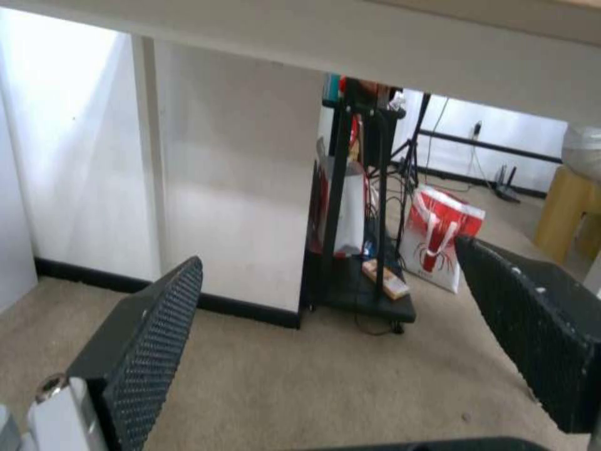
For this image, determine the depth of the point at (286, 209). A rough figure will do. Somewhere near 904 millimeters.
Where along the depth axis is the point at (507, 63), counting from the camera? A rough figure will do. About 218 millimeters from the camera.
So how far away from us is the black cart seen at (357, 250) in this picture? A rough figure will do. Looks like 1195 millimeters.
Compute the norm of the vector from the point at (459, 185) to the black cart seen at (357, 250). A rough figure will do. Just about 2085 millimeters.
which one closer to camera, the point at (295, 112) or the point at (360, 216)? I'd say the point at (295, 112).
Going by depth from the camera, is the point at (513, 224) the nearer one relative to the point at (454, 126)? yes
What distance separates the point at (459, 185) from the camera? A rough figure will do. 2817 millimeters.
